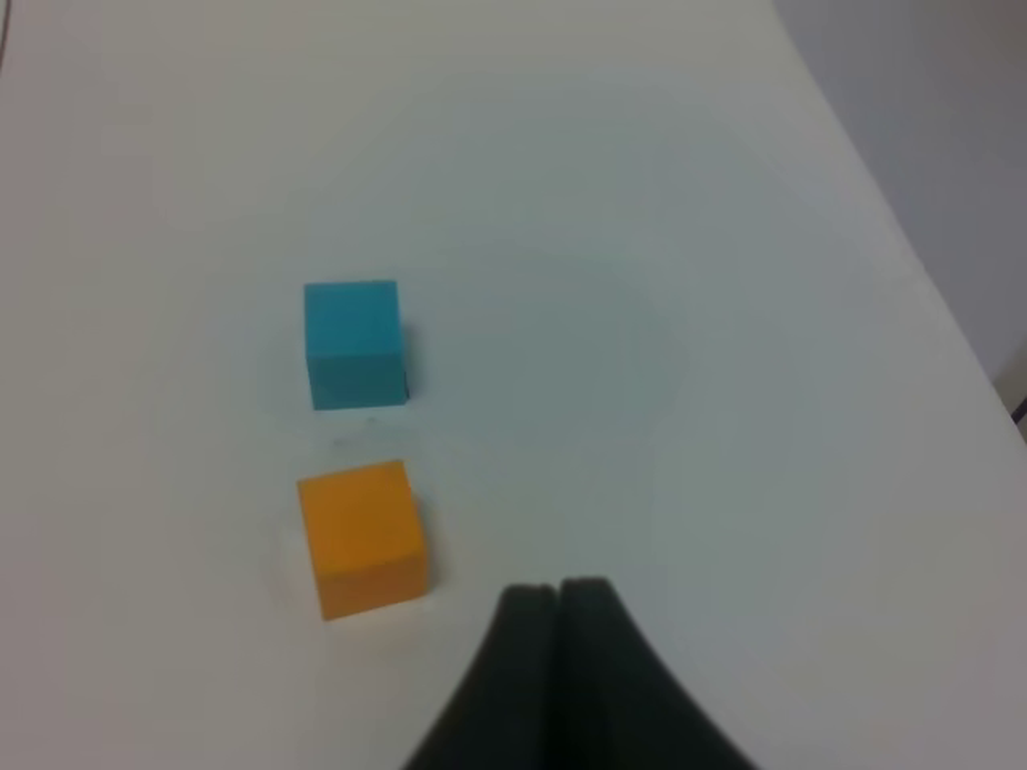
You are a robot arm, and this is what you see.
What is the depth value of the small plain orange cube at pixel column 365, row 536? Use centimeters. Around 35 centimeters.
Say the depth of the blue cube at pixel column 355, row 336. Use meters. That's 0.41 meters.
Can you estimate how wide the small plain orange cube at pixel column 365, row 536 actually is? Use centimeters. 4 centimeters, roughly.
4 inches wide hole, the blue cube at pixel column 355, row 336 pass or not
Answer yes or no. yes
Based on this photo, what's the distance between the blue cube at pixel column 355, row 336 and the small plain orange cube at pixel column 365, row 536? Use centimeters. It's about 10 centimeters.
